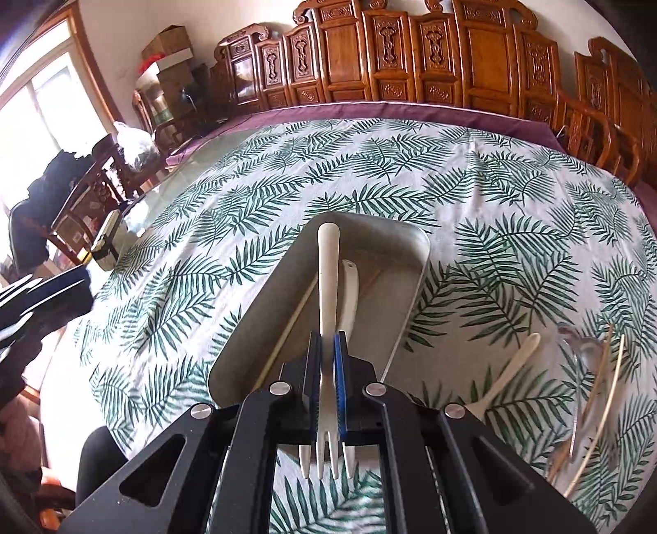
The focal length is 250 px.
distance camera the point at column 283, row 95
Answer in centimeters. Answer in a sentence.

The range from the camera to the point at column 283, row 95 is 119.8 cm.

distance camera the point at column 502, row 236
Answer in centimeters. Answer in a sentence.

The range from the camera to the point at column 502, row 236 is 25.2 cm.

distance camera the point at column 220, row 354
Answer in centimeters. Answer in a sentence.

The range from the camera to the point at column 220, row 354 is 18.1 cm.

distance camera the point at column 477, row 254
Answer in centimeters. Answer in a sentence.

The range from the camera to the point at column 477, row 254 is 24.8 cm.

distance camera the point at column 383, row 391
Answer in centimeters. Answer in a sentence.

The range from the camera to the point at column 383, row 391 is 8.0 cm.

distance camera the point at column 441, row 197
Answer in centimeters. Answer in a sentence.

The range from the camera to the point at column 441, row 197 is 31.5 cm.

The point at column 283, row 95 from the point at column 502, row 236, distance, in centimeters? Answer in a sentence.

The direct distance between the point at column 283, row 95 and the point at column 502, row 236 works out to 147.4 cm.

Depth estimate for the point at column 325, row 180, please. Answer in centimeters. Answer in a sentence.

The point at column 325, row 180 lies at roughly 39.4 cm from the camera.

